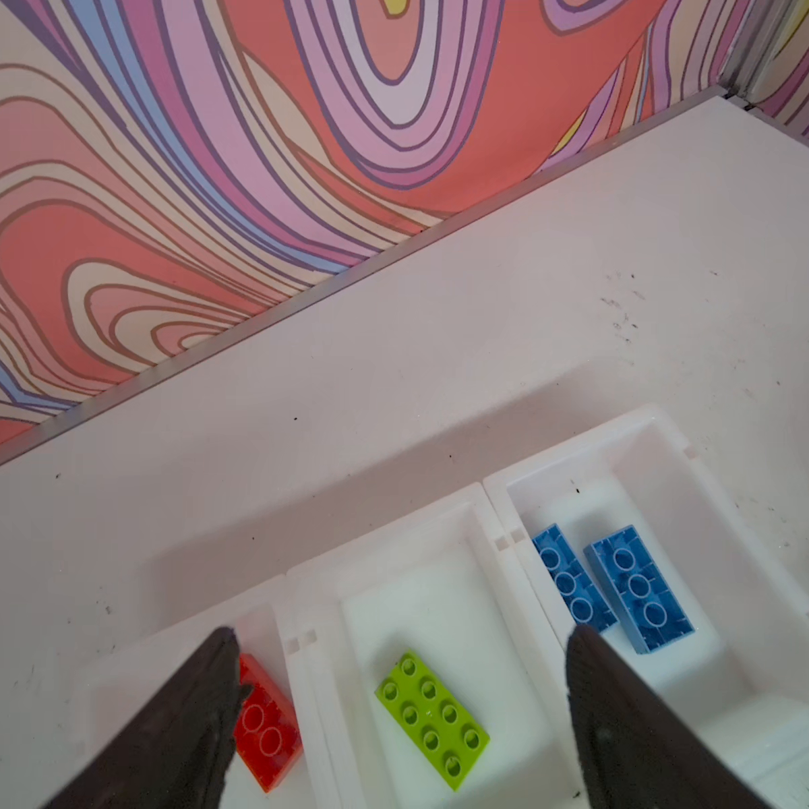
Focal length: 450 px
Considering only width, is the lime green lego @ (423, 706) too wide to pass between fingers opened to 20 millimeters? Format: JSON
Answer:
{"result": true}
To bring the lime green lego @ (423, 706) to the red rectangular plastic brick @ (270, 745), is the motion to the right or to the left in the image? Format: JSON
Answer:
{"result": "left"}
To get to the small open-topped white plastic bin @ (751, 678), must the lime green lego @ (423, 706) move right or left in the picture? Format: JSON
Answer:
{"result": "right"}
